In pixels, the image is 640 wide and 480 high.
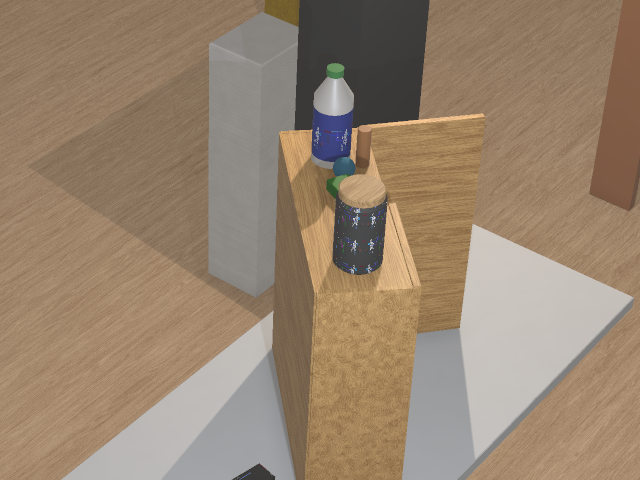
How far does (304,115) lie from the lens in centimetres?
417.7

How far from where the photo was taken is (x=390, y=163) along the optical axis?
3060 mm

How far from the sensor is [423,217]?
315.7cm

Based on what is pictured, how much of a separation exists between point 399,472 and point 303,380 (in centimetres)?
25.2

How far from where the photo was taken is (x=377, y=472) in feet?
9.440

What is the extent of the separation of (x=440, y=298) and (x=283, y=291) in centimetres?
40.3

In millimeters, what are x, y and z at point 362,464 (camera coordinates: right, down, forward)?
(74, 392, 2860)

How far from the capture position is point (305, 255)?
8.855ft

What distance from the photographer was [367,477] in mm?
2881

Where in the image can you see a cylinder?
[363,146]

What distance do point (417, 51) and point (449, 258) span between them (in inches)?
43.07

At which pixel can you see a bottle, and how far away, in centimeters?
[332, 119], 282.8 centimeters

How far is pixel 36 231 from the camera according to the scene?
16.359 ft

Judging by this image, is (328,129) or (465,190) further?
(465,190)

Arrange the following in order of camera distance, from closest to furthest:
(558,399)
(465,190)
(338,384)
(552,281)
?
(338,384) < (465,190) < (552,281) < (558,399)

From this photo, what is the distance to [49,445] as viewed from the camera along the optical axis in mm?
4259

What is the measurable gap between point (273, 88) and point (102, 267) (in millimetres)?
855

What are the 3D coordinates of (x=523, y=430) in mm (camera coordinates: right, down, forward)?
(544, 510, 4379)

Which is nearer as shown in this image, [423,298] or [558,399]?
[423,298]
